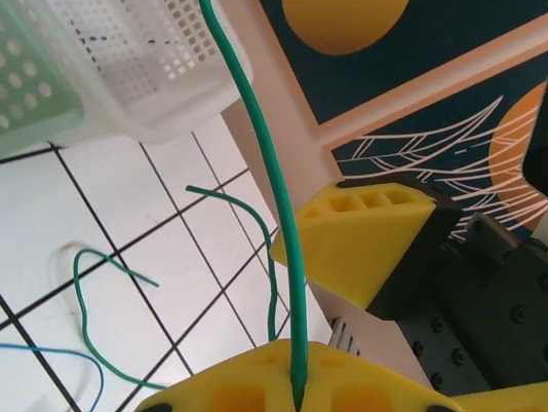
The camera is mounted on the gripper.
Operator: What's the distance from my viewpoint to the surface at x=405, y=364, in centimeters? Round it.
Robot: 70 centimeters
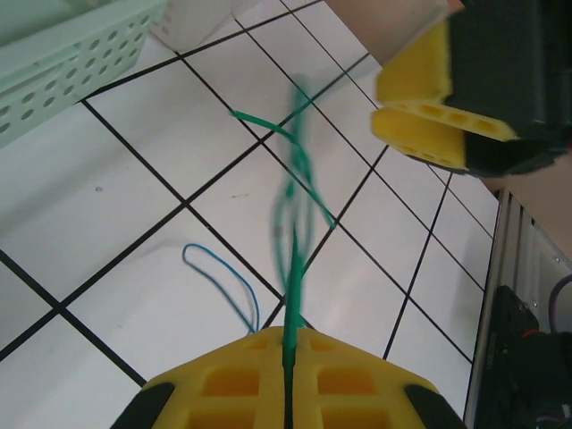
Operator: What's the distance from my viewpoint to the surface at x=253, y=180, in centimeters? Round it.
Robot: 29 centimeters
